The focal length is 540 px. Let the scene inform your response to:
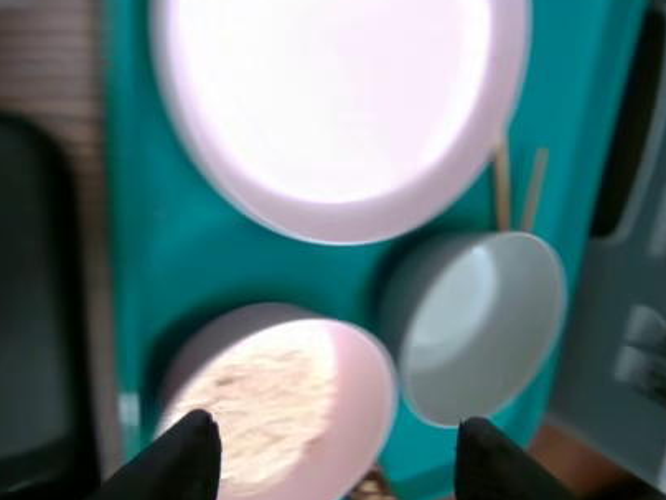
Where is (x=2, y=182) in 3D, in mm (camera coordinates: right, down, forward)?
(-126, -26, 204)

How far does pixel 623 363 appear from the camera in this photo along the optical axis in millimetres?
373

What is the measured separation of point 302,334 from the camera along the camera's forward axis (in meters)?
0.278

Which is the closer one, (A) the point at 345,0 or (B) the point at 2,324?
(B) the point at 2,324

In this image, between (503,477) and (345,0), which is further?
(345,0)

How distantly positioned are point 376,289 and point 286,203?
83 mm

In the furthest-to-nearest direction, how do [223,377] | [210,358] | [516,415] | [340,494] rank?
[516,415] > [340,494] > [223,377] > [210,358]

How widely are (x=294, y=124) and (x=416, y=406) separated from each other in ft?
0.559

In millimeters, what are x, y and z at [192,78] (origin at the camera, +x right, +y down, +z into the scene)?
(-57, -70, 219)

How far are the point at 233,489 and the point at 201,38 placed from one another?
0.711ft

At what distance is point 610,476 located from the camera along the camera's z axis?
53.4 cm

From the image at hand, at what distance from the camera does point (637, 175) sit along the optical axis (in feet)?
1.149

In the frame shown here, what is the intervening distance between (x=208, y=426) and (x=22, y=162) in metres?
0.165

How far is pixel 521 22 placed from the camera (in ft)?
0.883

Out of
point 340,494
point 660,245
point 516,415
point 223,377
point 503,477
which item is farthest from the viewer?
point 516,415

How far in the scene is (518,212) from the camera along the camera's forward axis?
1.124ft

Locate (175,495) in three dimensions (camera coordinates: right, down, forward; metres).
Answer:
(-0.021, 0.033, 0.073)

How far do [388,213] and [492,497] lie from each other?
21.2 centimetres

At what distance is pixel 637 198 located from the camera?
1.154 feet

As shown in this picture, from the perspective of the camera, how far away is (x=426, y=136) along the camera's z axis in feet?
0.938

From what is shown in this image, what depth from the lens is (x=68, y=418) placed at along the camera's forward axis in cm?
24.7

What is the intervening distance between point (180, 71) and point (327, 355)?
0.520 ft

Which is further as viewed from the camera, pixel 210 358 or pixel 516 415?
pixel 516 415
